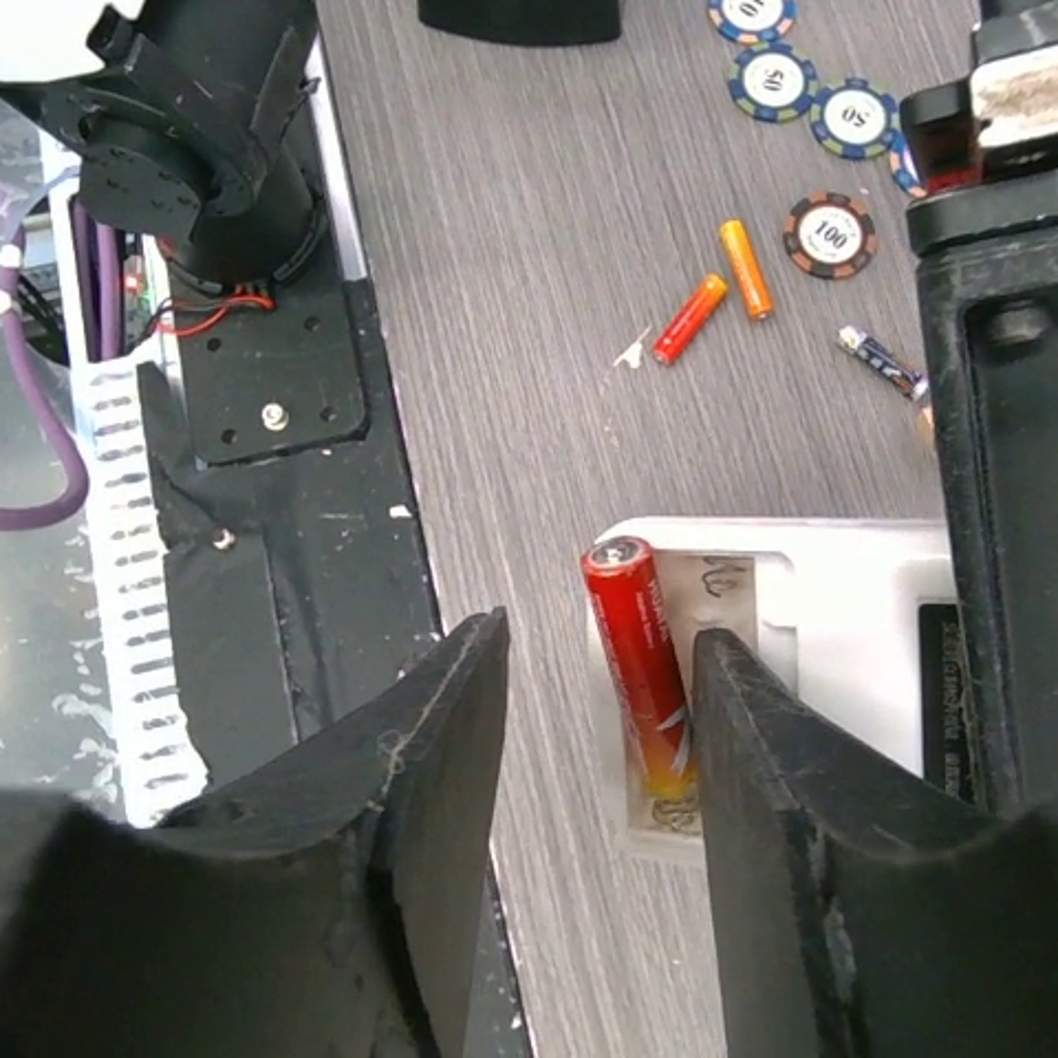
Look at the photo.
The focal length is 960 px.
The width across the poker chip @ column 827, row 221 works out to four centimetres.
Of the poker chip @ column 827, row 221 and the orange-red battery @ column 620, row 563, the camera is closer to the orange-red battery.
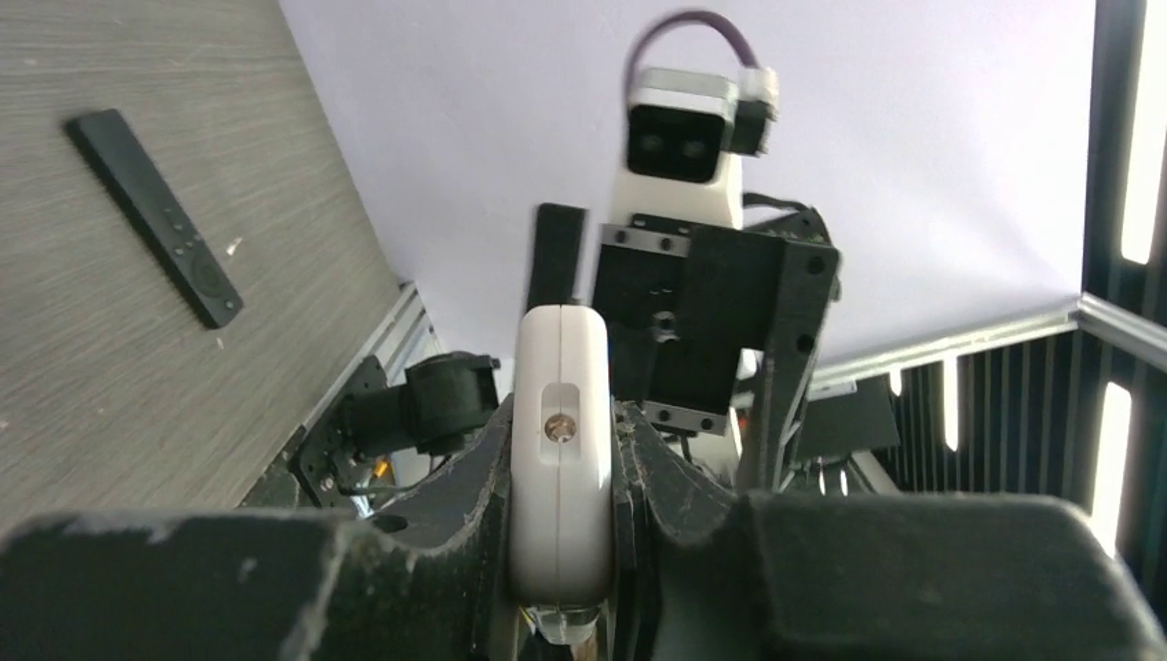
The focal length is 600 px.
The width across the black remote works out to three centimetres.
